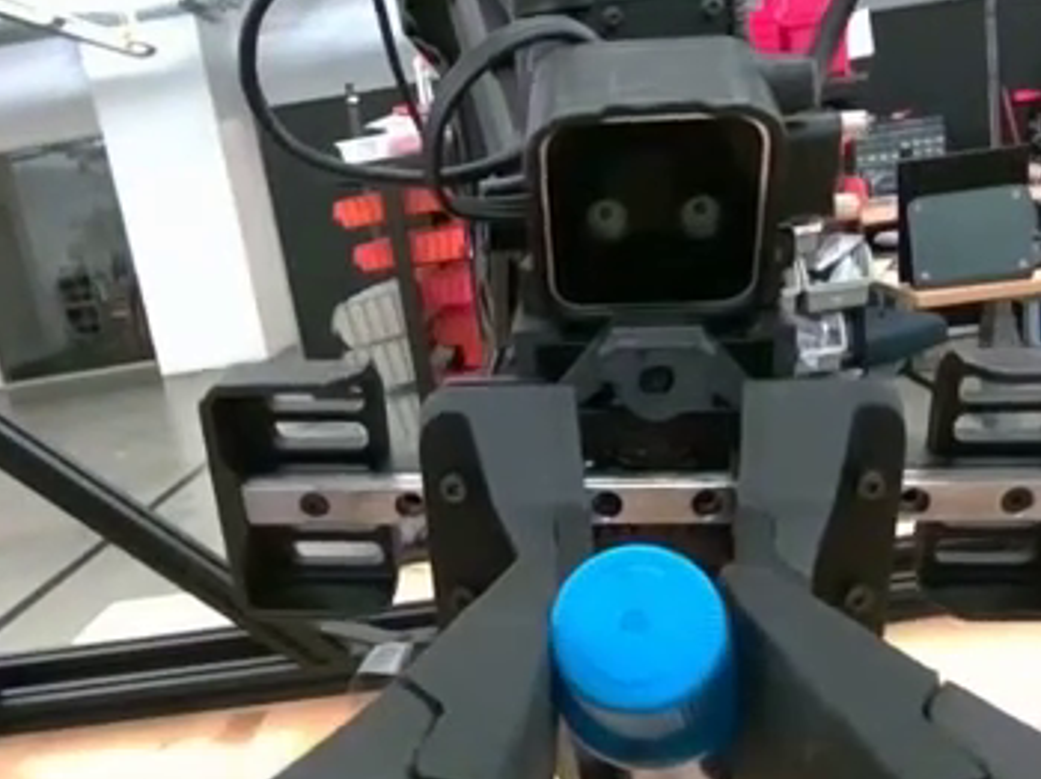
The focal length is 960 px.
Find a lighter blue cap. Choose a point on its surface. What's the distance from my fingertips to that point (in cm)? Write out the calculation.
Where the fingertips would meet: pixel (633, 595), depth ≈ 10.9 cm
Lighter blue cap: pixel (643, 649), depth ≈ 8.7 cm
Forward = object depth − fingertip depth = 8.7 − 10.9 = -2.2 cm
Right of the fingertips ≈ -0.1 cm
Down from the fingertips ≈ 0.1 cm
Straight-line distance = √(forward² + right² + down²) = √((-2.2)² + (-0.1)² + 0.1²) = 2.2 cm
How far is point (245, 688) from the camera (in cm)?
54.1
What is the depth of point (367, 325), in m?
2.536
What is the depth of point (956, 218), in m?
1.924
